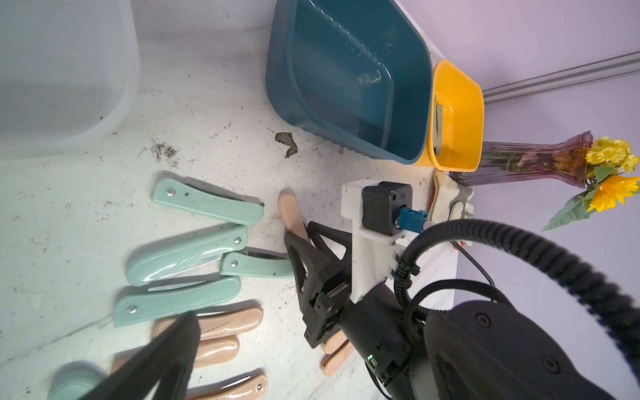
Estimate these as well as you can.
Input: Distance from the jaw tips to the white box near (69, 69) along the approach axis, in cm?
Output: The white box near (69, 69): 11.0 centimetres.
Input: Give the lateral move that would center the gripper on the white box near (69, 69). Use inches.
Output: Estimate: 6.5 inches to the left.
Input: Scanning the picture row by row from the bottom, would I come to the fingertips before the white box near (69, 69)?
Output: Yes.
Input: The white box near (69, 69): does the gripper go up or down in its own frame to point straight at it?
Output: The gripper should go up.
